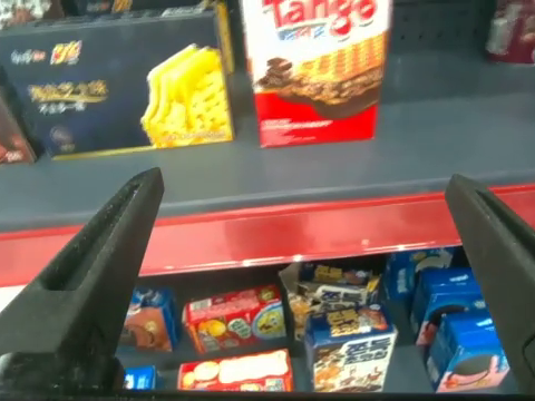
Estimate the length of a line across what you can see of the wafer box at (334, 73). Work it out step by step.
Physical size ~ 9.7 cm
Opposite edges: (251, 73), (383, 73)
Size in pixels = 383 - 251 = 132 px
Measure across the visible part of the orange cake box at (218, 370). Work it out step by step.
Physical size ~ 15.4 cm
Opposite edges: (180, 370), (291, 370)
Size in pixels = 291 - 180 = 111 px
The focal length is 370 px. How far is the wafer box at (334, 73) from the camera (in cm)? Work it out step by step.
Distance from the camera = focal length * physical size / size in pixels = 370 * 9.7 / 132 = 27.2 cm
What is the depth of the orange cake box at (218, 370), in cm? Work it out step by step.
Distance from the camera = focal length * physical size / size in pixels = 370 * 15.4 / 111 = 51.3 cm
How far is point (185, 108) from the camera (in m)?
0.296
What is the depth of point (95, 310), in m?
0.079
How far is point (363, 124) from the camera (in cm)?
29.2
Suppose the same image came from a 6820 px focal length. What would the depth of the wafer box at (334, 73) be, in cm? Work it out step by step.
Distance from the camera = focal length * physical size / size in pixels = 6820 * 9.7 / 132 = 501.2 cm
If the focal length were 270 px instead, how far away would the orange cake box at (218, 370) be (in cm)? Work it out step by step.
Distance from the camera = focal length * physical size / size in pixels = 270 * 15.4 / 111 = 37.5 cm
